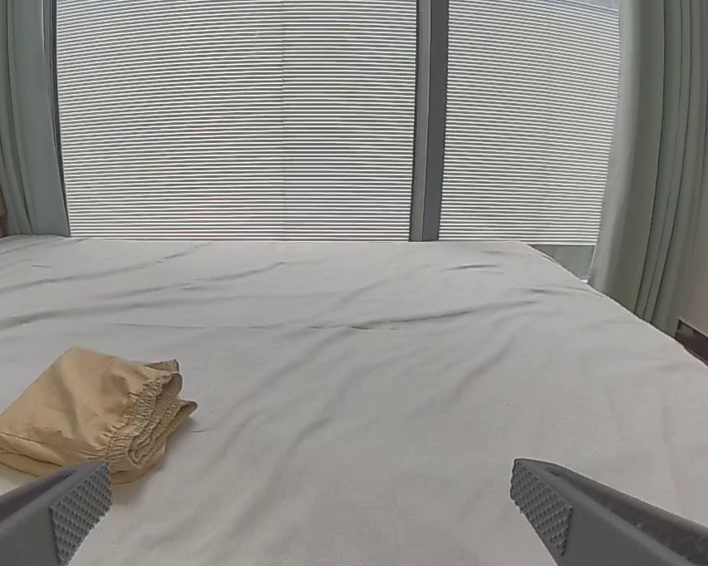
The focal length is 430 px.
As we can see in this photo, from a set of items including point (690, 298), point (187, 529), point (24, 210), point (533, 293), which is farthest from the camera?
point (690, 298)

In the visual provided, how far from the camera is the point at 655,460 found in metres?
0.50

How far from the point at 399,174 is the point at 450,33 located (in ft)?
1.77

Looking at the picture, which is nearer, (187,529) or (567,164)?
(187,529)

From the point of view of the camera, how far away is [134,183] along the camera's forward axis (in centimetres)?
144.9

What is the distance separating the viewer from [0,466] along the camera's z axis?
0.42 m

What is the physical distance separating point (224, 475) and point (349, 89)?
4.447ft

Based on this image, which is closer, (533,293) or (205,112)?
(533,293)

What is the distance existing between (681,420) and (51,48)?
204.9 centimetres

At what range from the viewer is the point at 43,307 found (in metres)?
0.82

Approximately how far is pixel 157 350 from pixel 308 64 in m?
1.15

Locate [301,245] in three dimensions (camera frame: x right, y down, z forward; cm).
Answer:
(-17.4, -12.3, 141.1)

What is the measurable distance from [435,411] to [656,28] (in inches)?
63.17

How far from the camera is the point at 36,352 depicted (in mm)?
659

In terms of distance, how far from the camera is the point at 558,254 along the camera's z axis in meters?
1.62

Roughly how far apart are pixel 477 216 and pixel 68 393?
1406mm

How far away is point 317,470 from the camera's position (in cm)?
49.2

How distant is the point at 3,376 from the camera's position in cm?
58.1

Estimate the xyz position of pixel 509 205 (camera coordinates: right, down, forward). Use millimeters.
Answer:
(583, -280, 1553)

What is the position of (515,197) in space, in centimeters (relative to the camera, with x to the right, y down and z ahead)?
(60.5, -31.0, 154.4)

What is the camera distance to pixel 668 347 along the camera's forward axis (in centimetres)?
80.0

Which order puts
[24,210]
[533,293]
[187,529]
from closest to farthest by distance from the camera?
[187,529]
[533,293]
[24,210]
